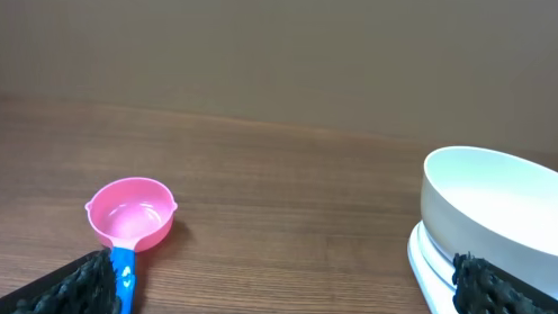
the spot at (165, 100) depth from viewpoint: 62 cm
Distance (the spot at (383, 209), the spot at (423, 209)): 11 cm
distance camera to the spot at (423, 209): 34 cm
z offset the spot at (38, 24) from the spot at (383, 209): 11 cm
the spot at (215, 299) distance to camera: 31 cm
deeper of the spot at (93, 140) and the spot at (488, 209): the spot at (93, 140)
